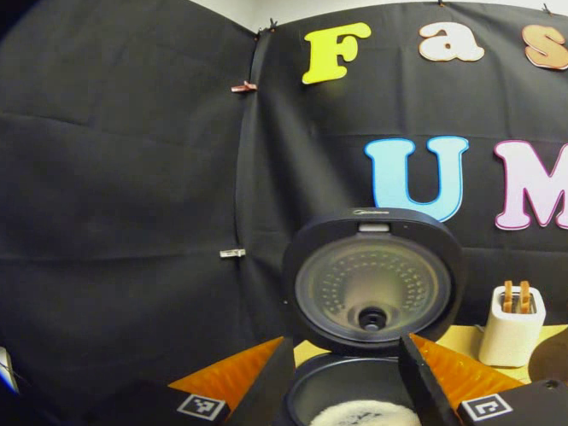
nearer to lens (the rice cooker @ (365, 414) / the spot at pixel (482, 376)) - The spot at pixel (482, 376)
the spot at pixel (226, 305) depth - 983 mm
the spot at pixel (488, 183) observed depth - 624 mm
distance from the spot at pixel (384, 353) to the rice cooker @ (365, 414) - 130 mm
